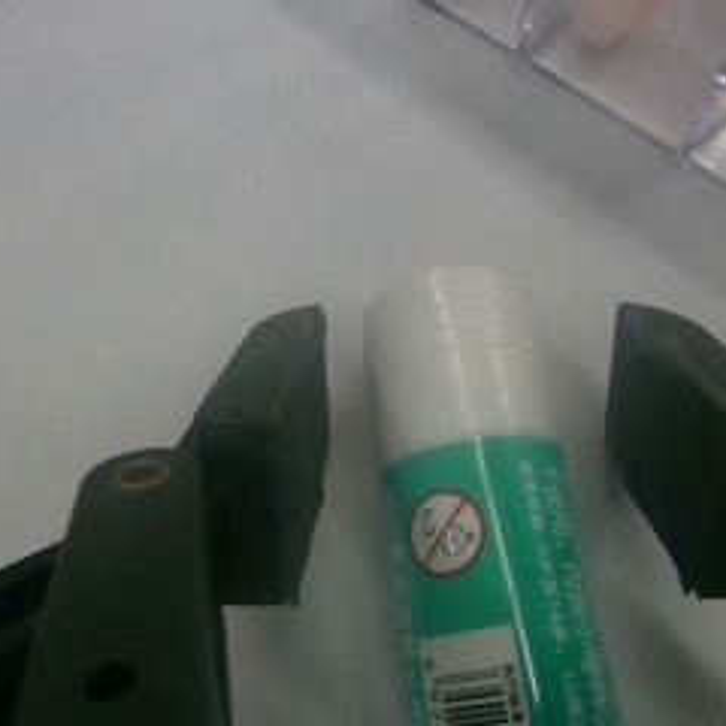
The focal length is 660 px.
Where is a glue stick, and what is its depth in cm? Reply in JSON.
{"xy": [500, 639], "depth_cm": 7.1}
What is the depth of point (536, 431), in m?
0.084
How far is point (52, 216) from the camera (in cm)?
12.4
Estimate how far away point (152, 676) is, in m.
0.045
